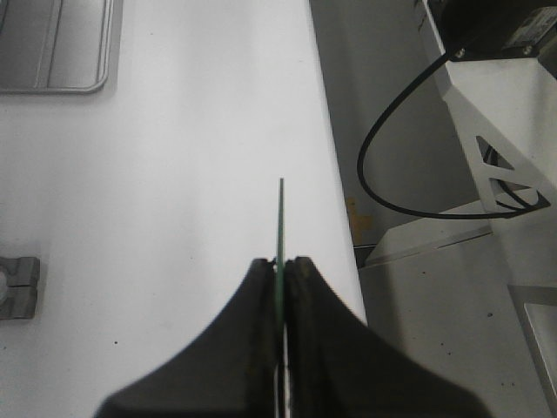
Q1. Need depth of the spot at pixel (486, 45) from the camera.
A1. About 39.0 cm from the camera.

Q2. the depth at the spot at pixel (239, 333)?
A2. It's 7.6 cm away.

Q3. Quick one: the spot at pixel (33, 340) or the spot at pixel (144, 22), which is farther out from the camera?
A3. My answer is the spot at pixel (144, 22).

